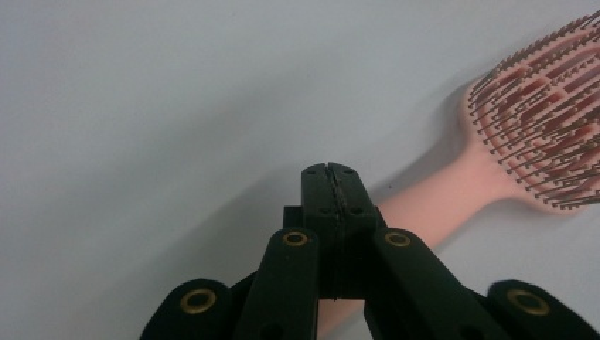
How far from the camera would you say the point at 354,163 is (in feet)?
0.47

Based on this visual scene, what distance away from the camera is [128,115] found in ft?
0.48

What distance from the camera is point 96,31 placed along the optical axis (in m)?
0.16

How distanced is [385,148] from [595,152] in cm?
8.7

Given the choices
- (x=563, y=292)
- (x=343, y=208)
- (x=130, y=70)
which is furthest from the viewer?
(x=130, y=70)

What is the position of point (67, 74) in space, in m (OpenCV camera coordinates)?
(-0.117, -0.048, 0.153)

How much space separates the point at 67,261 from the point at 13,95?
0.09m

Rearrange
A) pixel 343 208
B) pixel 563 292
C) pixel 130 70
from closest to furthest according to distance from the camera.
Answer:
pixel 343 208 < pixel 563 292 < pixel 130 70

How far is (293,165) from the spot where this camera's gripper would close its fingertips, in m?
0.03

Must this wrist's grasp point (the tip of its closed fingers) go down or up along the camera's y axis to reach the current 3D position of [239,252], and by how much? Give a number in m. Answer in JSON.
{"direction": "down", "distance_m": 0.027}

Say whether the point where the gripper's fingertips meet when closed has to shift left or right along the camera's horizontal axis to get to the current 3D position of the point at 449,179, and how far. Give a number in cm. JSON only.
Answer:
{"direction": "right", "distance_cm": 5.8}

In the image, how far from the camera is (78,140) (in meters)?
0.14

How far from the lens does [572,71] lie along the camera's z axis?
14.2 cm

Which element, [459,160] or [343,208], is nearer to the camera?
[343,208]

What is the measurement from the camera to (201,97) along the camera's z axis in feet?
0.49

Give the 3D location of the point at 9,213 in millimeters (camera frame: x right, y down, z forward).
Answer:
(-125, 18, 131)

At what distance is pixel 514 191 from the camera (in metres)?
0.14

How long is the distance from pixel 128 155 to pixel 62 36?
0.08 metres

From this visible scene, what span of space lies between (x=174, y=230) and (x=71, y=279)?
0.146 feet

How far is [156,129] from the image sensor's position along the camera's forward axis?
0.14 metres

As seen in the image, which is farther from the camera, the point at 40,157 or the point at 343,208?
the point at 40,157

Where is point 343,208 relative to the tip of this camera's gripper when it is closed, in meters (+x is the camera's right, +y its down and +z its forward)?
(0.002, 0.003, -0.031)

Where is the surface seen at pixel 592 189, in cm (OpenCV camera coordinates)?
(12.9, 0.8, 13.5)

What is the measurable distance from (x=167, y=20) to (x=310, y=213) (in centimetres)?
14.5

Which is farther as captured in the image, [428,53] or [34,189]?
[428,53]

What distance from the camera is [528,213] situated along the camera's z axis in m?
0.14

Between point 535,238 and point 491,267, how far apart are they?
0.03 m
